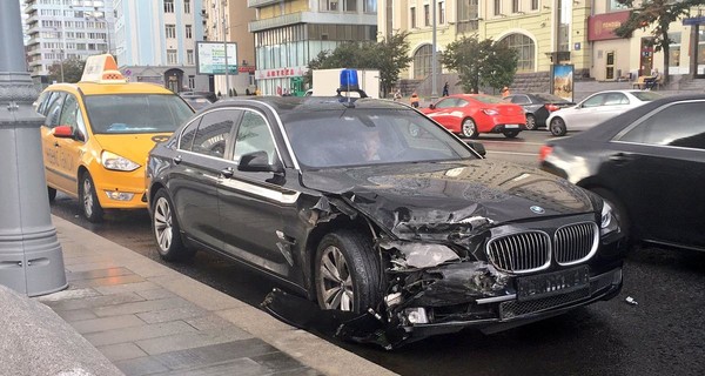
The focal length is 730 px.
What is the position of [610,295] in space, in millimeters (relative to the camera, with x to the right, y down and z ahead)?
(1678, 700, 4777)

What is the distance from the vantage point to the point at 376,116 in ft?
19.9

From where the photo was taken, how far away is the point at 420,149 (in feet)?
19.3

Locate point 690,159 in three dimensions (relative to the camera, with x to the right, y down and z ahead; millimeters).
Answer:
(2816, -240, 6121)

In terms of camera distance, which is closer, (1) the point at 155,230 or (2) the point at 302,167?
(2) the point at 302,167

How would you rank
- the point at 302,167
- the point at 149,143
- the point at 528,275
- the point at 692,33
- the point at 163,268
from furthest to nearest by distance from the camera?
1. the point at 692,33
2. the point at 149,143
3. the point at 163,268
4. the point at 302,167
5. the point at 528,275

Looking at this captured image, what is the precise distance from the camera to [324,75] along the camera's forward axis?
40.2m

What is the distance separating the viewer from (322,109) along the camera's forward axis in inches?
237

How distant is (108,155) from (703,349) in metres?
7.08

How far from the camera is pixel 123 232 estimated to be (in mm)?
9062

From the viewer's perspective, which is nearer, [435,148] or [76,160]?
[435,148]

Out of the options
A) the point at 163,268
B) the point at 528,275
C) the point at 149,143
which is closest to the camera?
the point at 528,275

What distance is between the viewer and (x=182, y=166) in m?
6.75

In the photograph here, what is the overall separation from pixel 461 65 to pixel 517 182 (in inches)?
1571

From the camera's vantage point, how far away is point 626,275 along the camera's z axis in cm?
626

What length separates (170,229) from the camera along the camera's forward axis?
7.09 m

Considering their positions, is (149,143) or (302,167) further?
(149,143)

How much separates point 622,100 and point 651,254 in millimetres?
16328

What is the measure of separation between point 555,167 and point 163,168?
12.6ft

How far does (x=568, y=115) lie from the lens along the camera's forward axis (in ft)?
75.6

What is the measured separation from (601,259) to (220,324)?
2.47 metres

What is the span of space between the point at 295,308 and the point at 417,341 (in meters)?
0.96

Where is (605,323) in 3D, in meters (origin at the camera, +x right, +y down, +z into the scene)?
(1.74, 0.93, 5.04)
